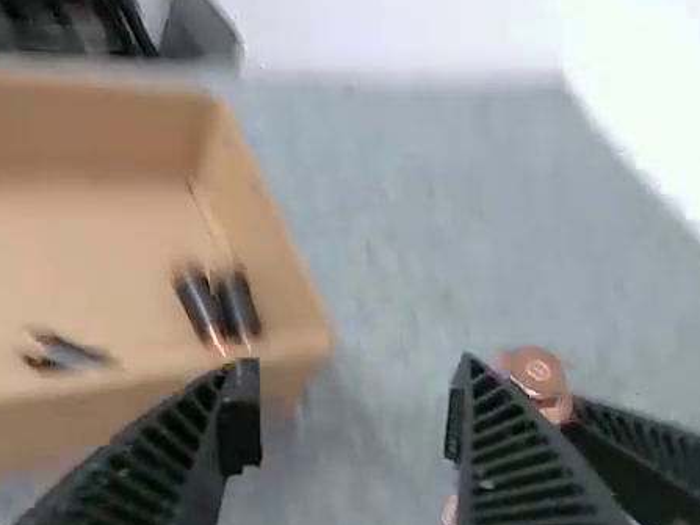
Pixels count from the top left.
How far does the camera sit from the box at 46,412? -> The depth is 285 mm.
How far does the camera sit from the spot at pixel 569,24? -> The depth is 762 mm.
How far does the camera sit from the spot at pixel 537,91? -> The depth is 737 mm.
How far does the camera sit from the spot at pixel 116,293? -> The depth is 395 mm.
How far does the camera sit from the spot at pixel 523,105? -> The depth is 708 mm.
